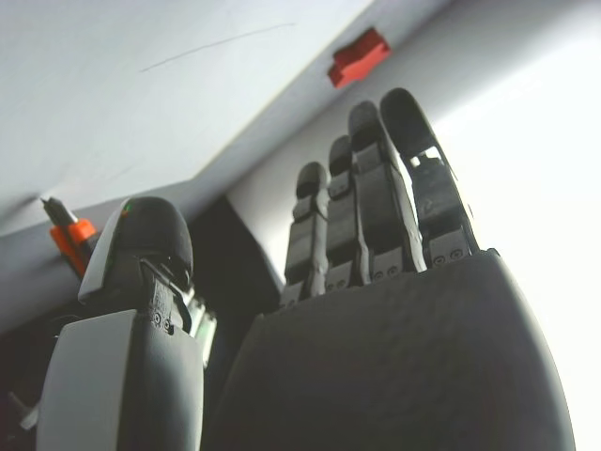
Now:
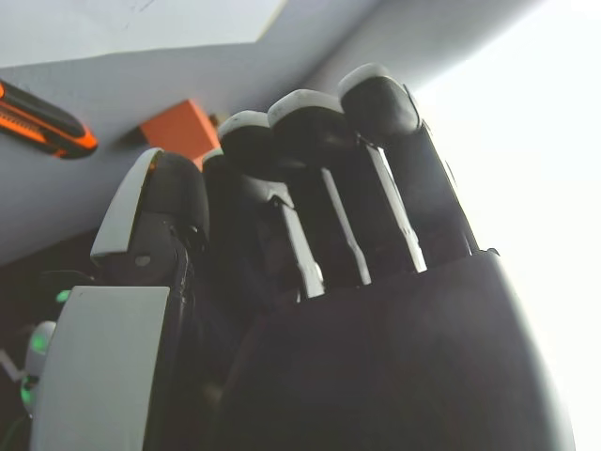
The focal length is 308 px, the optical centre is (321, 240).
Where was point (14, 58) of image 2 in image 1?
[9, 230]
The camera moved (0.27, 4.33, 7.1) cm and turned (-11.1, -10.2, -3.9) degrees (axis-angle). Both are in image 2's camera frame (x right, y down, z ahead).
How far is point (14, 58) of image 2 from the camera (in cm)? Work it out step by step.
Same point in image 1: (9, 230)
Lens distortion: too large to triangulate
Depth ≈ 18.2 cm
